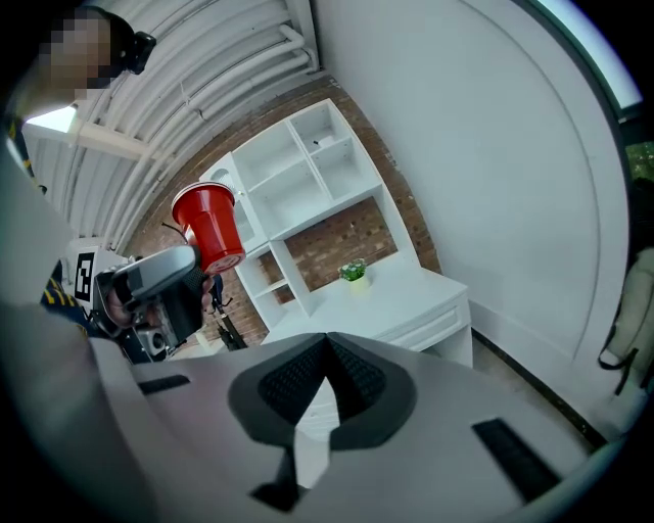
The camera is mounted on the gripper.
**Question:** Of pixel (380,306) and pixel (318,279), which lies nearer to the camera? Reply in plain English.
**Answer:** Between pixel (380,306) and pixel (318,279), the one more in the foreground is pixel (380,306).

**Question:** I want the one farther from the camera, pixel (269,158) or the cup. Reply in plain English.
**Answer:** Of pixel (269,158) and the cup, the one with the larger depth is pixel (269,158).

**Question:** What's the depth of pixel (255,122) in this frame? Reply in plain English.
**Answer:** Pixel (255,122) sits 104.0 cm from the camera.

